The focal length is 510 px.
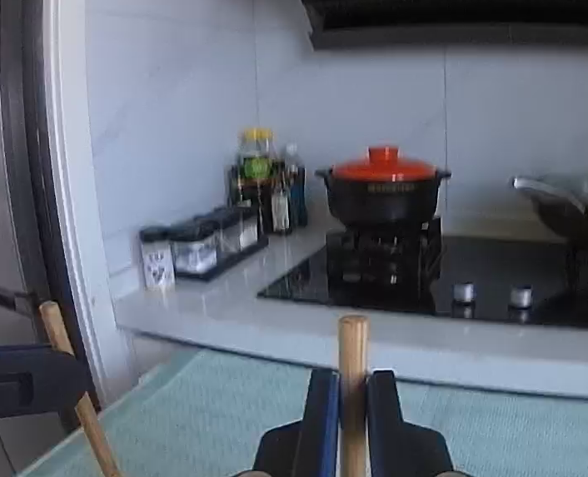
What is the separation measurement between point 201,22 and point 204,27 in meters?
0.016

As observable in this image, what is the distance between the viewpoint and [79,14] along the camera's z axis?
73.4 centimetres

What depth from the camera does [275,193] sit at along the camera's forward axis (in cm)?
120.0

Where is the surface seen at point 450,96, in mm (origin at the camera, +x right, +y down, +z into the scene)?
(348, -324, 1085)

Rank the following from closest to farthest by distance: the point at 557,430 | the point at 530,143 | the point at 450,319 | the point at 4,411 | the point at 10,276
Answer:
the point at 4,411 < the point at 557,430 < the point at 450,319 < the point at 10,276 < the point at 530,143

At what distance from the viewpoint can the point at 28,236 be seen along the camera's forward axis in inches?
33.04

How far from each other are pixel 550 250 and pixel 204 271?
0.690 m

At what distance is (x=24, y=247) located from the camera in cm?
87.5

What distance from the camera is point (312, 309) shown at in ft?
2.580

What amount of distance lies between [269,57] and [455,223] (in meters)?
0.621

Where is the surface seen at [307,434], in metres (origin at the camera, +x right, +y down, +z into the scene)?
(0.002, 0.037, 0.093)

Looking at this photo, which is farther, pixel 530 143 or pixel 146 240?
pixel 530 143

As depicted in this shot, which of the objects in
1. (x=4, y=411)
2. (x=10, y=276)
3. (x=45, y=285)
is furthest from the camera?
(x=10, y=276)

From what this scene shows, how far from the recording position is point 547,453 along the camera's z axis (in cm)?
47.8

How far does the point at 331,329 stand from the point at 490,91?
677 mm

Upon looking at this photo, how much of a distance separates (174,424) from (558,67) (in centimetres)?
100.8

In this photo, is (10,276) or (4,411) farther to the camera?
(10,276)

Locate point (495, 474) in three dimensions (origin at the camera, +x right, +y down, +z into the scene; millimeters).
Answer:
(205, 248, 464)

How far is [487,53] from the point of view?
1022 millimetres

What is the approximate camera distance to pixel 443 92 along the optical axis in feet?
3.573

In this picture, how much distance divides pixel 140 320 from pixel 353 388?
0.799m

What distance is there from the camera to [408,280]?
85.9 cm

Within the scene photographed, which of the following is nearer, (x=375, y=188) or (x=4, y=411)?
(x=4, y=411)
